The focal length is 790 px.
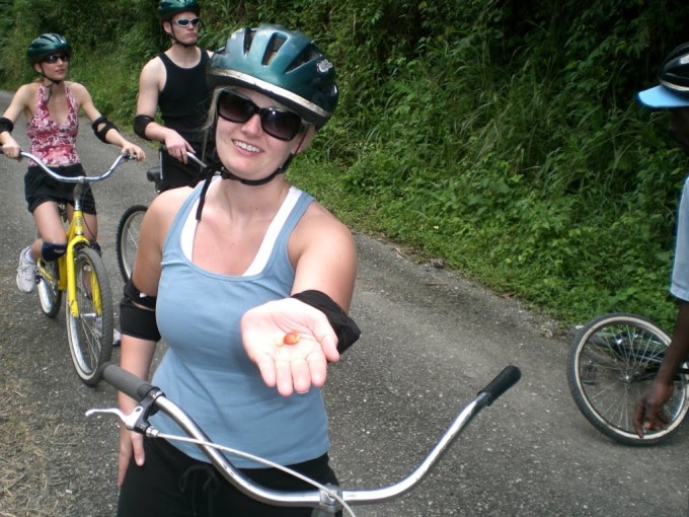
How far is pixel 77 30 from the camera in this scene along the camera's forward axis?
21625 millimetres

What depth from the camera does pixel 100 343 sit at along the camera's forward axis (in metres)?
4.66

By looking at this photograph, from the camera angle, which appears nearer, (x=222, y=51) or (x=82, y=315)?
(x=222, y=51)

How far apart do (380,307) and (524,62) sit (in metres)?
4.13

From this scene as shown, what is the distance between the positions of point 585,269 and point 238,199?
201 inches

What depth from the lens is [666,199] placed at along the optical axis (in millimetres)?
6828

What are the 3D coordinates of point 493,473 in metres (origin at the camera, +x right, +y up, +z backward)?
(0.76, -1.10, -4.05)

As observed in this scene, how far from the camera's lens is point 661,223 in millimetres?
6637

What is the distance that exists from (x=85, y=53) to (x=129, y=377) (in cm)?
2093

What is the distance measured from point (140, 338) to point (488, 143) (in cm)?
662

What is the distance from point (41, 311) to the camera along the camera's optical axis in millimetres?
5801

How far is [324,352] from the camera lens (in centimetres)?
139

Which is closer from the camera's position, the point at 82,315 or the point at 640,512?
the point at 640,512

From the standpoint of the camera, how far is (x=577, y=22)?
820 cm

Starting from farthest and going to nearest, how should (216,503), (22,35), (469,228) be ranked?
(22,35) → (469,228) → (216,503)

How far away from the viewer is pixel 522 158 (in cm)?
798

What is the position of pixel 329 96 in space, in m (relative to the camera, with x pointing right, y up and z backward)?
(-0.04, 0.43, -2.10)

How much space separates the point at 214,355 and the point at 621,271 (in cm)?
518

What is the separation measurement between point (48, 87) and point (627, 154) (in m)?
5.03

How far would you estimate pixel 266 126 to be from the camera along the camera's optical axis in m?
1.95

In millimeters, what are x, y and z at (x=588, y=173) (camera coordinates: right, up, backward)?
(2277, 790, -7410)

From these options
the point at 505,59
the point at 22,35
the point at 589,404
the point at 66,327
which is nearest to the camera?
the point at 589,404

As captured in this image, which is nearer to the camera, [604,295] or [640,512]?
[640,512]
